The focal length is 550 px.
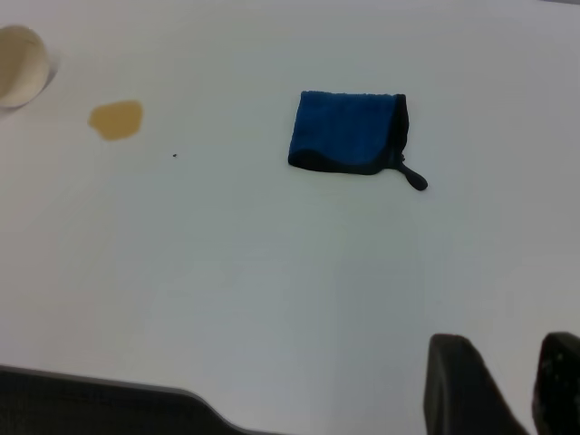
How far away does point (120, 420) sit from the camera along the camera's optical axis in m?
0.45

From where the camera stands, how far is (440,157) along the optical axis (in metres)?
0.60

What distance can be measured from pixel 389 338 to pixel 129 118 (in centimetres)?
37.3

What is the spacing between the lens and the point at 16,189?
573mm

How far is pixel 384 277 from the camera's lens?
521 millimetres

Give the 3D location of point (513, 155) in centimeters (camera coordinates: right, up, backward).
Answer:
(24.6, 7.2, -59.9)

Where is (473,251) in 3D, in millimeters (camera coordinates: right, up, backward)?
(182, -28, -537)

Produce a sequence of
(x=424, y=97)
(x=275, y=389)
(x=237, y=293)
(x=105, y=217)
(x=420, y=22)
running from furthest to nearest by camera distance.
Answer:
1. (x=420, y=22)
2. (x=424, y=97)
3. (x=105, y=217)
4. (x=237, y=293)
5. (x=275, y=389)

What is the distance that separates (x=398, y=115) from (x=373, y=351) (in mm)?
273

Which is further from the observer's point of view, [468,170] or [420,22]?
[420,22]

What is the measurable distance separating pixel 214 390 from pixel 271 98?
0.34 meters

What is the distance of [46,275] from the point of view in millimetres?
522

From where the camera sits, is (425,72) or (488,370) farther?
(425,72)

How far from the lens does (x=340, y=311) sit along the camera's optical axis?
0.50m

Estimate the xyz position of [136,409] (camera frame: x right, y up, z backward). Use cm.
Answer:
(-12.2, -15.3, -45.5)

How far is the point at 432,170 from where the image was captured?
589mm

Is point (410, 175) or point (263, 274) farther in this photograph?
point (410, 175)

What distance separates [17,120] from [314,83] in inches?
13.33

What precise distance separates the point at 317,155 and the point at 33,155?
304mm

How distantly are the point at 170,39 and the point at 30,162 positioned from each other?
0.764 feet

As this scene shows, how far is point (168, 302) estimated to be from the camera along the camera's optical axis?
1.667 feet

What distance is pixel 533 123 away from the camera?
0.62 m

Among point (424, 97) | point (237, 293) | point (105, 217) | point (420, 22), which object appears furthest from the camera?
point (420, 22)
